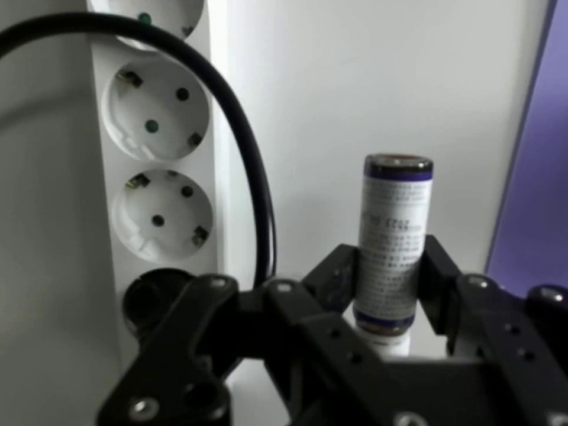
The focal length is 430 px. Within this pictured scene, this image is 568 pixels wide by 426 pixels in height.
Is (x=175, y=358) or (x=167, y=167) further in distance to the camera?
(x=167, y=167)

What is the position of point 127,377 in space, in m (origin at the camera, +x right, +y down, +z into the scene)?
(-0.031, 0.033, 0.089)

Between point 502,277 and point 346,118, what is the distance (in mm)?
109

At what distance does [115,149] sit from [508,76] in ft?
0.559

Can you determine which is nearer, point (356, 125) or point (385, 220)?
point (385, 220)

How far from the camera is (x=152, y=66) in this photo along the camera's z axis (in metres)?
0.179

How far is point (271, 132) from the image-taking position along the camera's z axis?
207 millimetres

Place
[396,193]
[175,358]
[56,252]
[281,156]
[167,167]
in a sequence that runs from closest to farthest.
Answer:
[175,358]
[396,193]
[167,167]
[281,156]
[56,252]

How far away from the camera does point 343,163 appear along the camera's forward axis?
0.206 metres

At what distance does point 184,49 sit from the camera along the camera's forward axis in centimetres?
16.0

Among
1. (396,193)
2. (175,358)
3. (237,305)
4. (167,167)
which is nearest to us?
(175,358)

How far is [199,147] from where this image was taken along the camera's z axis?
0.178 metres

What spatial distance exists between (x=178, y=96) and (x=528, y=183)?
16.0cm

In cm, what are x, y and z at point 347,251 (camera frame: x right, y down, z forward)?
(2.2, 1.3, 14.8)

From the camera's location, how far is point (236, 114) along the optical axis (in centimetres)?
16.4

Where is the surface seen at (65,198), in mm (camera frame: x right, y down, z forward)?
(-113, -8, 231)

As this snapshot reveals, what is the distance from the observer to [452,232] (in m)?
0.206

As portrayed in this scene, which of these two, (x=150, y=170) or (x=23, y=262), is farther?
(x=23, y=262)

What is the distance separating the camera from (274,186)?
214mm

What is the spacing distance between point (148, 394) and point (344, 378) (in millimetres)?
37

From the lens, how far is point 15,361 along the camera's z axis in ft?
0.862

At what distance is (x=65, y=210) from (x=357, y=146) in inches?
6.07

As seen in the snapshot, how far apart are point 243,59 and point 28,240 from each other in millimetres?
151
